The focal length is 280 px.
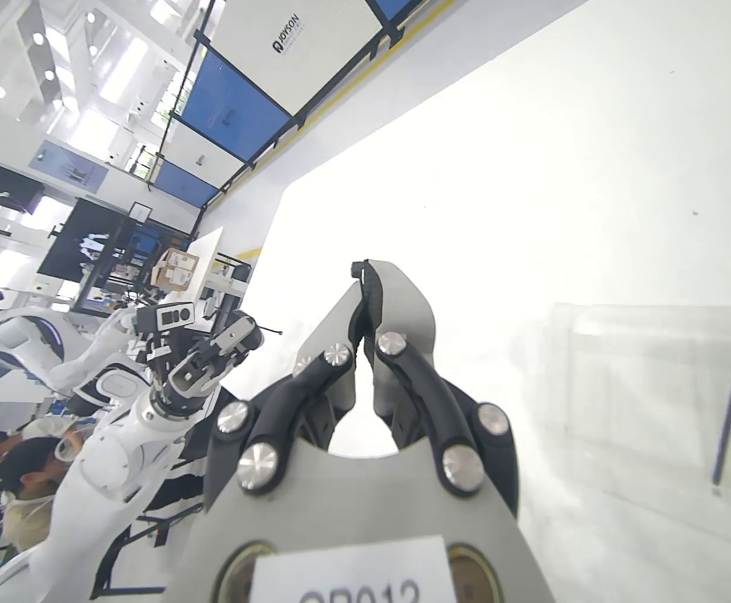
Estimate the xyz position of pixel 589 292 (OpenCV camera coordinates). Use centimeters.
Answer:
(18.0, -0.8, 20.8)

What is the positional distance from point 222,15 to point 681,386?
3.167 metres

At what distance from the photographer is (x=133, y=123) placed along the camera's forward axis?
12.947 ft

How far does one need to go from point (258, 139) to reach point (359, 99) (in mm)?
1706

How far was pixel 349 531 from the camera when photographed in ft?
0.176

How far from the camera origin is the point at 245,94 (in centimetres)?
253.5

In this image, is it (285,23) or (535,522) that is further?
(285,23)

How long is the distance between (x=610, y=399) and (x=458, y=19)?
2096 millimetres

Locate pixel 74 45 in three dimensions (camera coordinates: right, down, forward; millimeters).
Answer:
(-4034, -3549, 3443)

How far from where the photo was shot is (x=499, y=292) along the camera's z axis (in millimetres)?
258

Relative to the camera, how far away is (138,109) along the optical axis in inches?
153.41

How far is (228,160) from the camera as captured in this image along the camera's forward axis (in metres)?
3.466

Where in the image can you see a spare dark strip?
[730,417]

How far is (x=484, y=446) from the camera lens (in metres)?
0.068

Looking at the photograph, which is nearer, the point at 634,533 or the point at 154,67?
the point at 634,533

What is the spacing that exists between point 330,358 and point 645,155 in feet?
0.985

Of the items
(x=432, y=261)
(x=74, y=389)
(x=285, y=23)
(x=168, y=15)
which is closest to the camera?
(x=432, y=261)

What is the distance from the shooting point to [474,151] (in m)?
0.326
